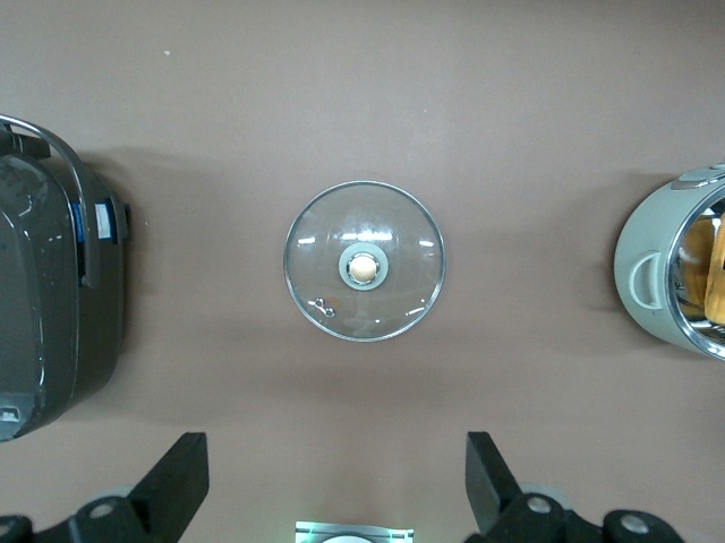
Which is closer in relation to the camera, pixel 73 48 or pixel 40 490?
pixel 73 48

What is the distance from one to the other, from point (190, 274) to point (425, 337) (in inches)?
14.51

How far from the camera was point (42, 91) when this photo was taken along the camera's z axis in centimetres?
62.5

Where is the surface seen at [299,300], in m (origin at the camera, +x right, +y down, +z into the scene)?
(-0.100, 0.036, 0.664)

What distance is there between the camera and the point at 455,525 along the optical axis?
2.346 feet

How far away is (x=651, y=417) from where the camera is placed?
685 millimetres

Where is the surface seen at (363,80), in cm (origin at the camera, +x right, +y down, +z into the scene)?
(-0.4, -27.7, 61.9)

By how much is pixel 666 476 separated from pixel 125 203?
37.23 inches

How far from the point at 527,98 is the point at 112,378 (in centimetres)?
75.5

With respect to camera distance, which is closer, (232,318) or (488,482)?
(488,482)

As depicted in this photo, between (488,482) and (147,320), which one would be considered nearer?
(488,482)

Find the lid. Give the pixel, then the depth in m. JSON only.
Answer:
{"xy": [364, 260], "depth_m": 0.616}

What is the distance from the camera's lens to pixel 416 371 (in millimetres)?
680

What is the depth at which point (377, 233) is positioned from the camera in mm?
650

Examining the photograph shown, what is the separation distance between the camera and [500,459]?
0.420 ft

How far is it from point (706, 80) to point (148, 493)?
0.81 meters

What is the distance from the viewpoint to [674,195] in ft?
1.85

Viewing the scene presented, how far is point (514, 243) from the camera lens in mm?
650
